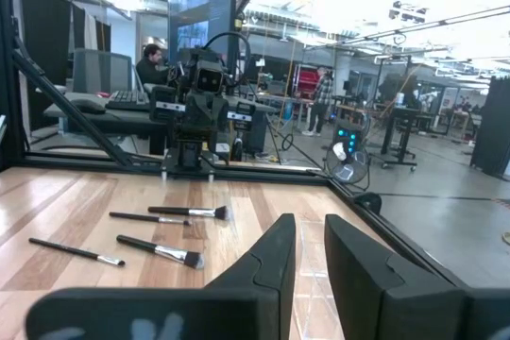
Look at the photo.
Check whether the slim dark-handled makeup brush @ (x=190, y=258) sits less than 700 millimetres away from the jaw tips.
Options: Yes | No
Answer: Yes
Lateral shift needed to align the end effector with the brush handle @ (x=142, y=245)?
Options: left 205 millimetres | right 205 millimetres
Answer: left 205 millimetres
Would moving the gripper 140 millimetres in its pointing direction leave it still before the brush handle @ (x=142, y=245)?
Options: Yes | No
Answer: Yes
